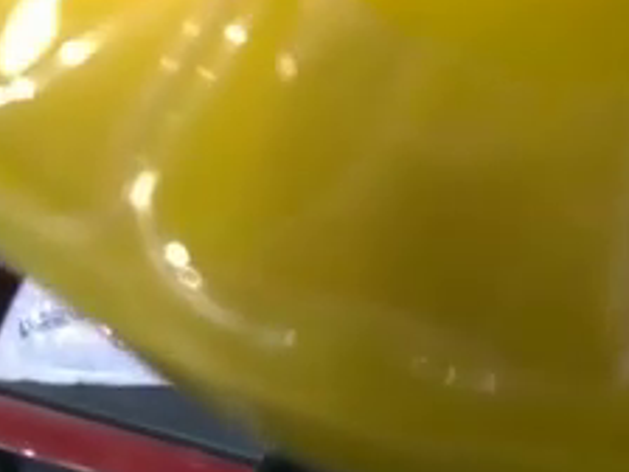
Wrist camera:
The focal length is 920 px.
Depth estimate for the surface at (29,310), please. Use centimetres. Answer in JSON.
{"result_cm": 71.5}
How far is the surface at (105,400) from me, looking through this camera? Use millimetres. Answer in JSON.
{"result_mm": 690}
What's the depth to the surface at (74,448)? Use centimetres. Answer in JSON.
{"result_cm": 69.8}
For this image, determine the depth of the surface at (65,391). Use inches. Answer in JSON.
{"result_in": 27.4}
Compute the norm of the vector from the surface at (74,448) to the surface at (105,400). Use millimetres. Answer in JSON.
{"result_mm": 42}
